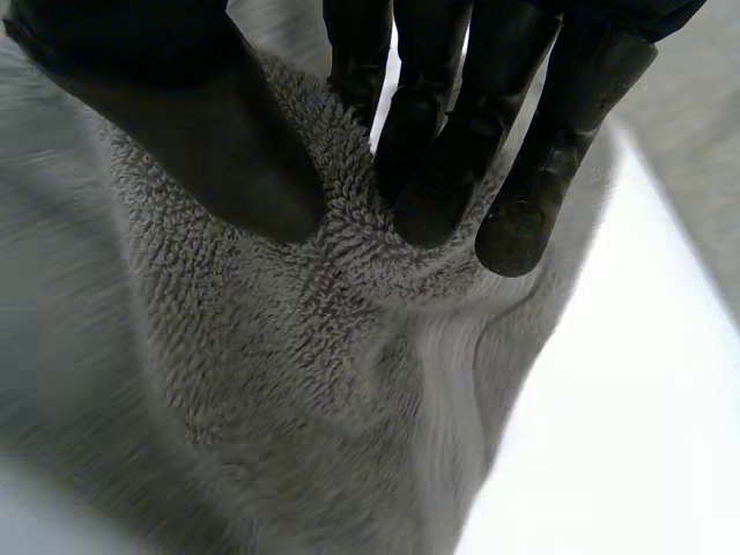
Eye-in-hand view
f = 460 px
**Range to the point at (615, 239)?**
Depth: 0.468 m.

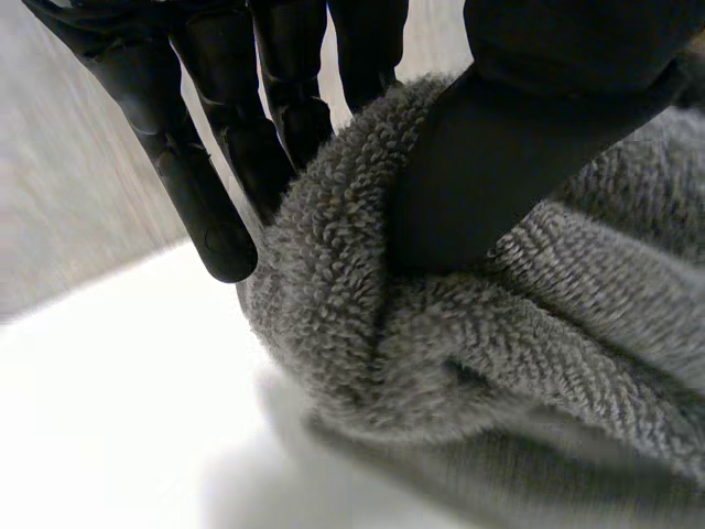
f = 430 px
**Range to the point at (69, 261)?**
Depth: 0.568 m.

